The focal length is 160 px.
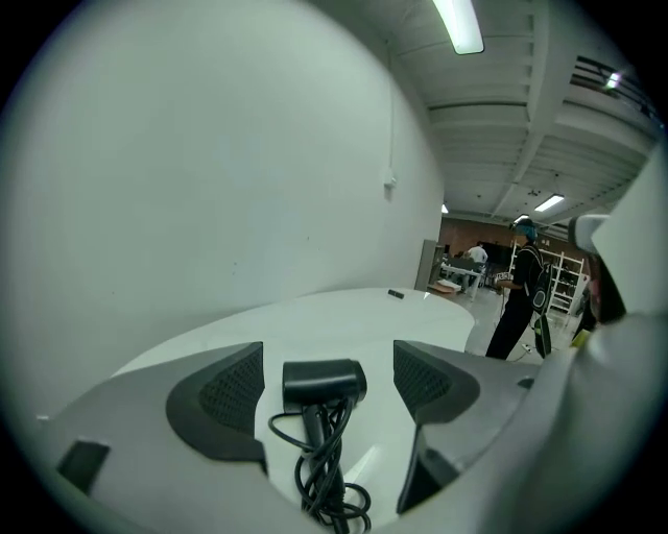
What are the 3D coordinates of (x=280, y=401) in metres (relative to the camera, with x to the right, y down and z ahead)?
(-0.089, 0.229, 0.212)

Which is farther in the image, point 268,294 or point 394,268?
point 394,268

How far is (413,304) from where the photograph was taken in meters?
0.646

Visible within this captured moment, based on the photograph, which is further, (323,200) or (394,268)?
(394,268)

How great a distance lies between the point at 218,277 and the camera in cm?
38.0

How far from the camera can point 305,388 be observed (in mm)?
176

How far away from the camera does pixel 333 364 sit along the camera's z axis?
217 mm

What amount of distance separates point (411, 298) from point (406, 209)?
2.469 ft

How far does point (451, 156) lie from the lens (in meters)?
2.048

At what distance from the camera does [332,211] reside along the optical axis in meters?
0.613

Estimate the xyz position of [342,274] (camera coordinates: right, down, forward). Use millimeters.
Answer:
(48, 40, 751)

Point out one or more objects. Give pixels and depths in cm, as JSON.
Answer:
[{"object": "dryer", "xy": [323, 381], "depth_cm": 18.7}]

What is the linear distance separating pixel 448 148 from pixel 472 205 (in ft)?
10.453

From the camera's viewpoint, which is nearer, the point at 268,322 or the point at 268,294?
the point at 268,322

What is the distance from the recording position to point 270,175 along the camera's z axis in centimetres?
41.3

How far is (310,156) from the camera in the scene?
482mm

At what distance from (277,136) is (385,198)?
681 millimetres

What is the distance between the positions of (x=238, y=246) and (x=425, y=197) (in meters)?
1.701
